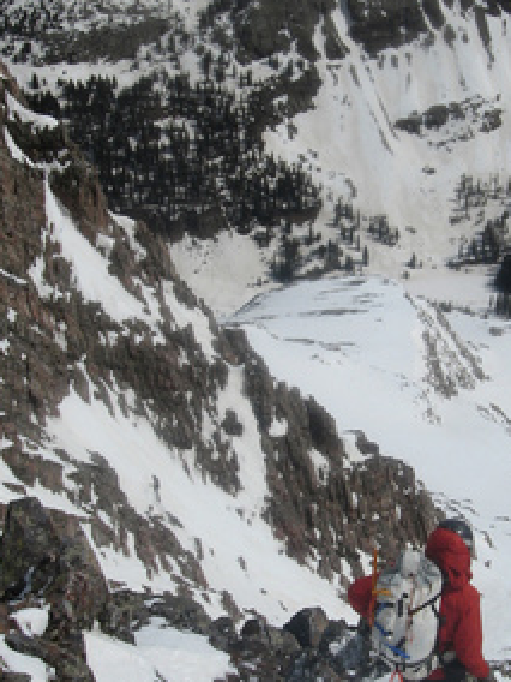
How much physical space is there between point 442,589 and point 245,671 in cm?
1257

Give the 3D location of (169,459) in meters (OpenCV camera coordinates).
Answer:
(-2.83, 3.94, 34.81)

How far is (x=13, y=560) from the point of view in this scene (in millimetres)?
18803

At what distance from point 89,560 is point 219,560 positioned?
544 inches

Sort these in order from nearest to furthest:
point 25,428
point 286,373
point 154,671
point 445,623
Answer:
1. point 445,623
2. point 154,671
3. point 25,428
4. point 286,373

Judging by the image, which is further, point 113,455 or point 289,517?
point 289,517

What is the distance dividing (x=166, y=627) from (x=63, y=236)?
15.5 meters

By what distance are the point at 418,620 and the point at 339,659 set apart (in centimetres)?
727

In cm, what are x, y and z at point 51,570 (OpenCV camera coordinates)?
(-354, 401, 1848)

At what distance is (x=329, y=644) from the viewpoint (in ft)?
65.7

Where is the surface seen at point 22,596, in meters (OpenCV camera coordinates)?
(-3.92, 4.33, 17.95)

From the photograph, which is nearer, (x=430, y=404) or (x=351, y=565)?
(x=351, y=565)

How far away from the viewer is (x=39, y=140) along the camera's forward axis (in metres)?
34.1

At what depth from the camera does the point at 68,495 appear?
27526 millimetres

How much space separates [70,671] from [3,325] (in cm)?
1519

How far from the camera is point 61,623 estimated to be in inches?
685

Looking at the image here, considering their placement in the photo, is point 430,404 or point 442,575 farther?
point 430,404

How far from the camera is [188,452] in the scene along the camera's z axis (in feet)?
119

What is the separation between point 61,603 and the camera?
58.7 ft

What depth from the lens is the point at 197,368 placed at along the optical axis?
38.1m

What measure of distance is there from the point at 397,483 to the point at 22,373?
69.2ft

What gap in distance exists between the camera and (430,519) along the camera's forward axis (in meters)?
46.1

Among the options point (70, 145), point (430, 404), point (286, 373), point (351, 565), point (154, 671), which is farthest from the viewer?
point (430, 404)
